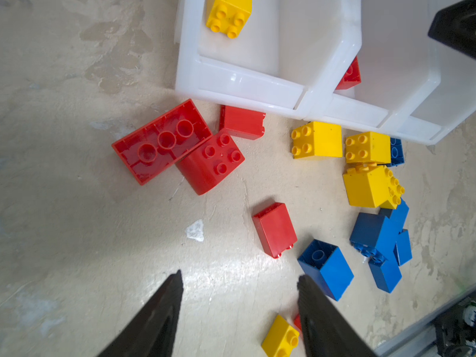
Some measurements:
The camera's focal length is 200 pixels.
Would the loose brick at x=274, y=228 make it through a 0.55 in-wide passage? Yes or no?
No

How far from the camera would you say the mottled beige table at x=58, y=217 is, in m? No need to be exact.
0.13

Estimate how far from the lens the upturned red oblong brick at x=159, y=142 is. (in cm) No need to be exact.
15

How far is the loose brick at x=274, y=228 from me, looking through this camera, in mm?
186

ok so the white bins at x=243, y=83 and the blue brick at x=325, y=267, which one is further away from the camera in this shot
blue brick

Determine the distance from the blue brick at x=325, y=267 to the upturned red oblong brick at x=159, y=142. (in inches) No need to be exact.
7

